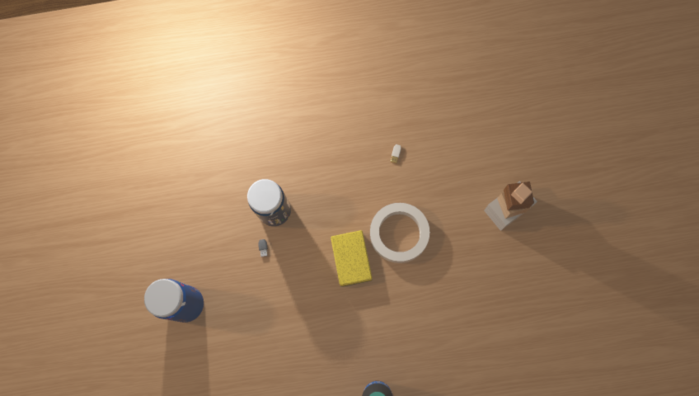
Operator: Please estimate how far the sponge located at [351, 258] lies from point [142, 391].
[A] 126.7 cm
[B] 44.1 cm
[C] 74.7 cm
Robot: [B] 44.1 cm
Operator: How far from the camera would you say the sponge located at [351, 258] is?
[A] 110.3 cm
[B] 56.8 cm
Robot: [A] 110.3 cm
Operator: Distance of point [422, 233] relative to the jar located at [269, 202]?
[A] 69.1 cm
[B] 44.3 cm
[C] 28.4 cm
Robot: [C] 28.4 cm
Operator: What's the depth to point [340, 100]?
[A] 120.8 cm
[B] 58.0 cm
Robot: [A] 120.8 cm
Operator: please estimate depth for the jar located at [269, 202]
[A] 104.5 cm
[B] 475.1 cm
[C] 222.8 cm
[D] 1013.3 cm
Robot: [A] 104.5 cm
